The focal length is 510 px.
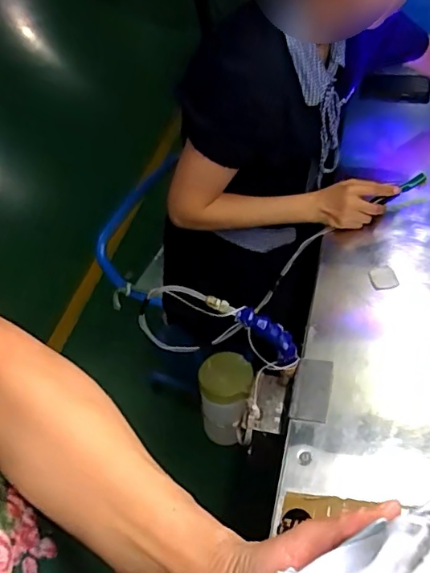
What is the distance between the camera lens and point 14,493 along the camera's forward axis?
368 mm

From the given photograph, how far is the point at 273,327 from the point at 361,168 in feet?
1.90

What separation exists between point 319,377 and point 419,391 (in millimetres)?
131

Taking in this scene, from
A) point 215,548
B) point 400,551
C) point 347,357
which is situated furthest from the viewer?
point 347,357

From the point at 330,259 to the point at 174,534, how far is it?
1.879 feet

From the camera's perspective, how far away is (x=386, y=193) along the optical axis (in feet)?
2.59

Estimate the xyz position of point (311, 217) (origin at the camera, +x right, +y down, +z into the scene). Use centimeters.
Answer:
(16.3, -11.6, 82.8)

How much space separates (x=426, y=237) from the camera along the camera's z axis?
2.523 ft

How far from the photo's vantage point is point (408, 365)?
2.145 ft

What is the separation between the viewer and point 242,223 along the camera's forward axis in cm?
84.8

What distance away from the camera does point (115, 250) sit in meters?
1.41

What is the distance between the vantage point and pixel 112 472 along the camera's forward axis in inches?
13.11

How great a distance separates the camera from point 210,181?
2.542ft

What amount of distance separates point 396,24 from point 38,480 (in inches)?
34.76

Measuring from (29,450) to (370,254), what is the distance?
0.59 meters

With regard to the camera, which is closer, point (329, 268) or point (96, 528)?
point (96, 528)

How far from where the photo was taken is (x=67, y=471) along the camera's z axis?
1.112ft

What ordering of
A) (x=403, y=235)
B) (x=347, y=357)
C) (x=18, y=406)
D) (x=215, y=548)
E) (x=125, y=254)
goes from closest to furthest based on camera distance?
1. (x=215, y=548)
2. (x=18, y=406)
3. (x=347, y=357)
4. (x=403, y=235)
5. (x=125, y=254)

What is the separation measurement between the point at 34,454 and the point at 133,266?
3.601 ft

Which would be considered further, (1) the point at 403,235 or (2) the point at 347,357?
(1) the point at 403,235

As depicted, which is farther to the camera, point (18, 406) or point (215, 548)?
point (18, 406)

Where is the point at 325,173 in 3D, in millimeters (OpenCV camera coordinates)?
(202, -204, 890)

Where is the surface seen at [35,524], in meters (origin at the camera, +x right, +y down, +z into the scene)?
(-0.113, 0.154, 0.362)
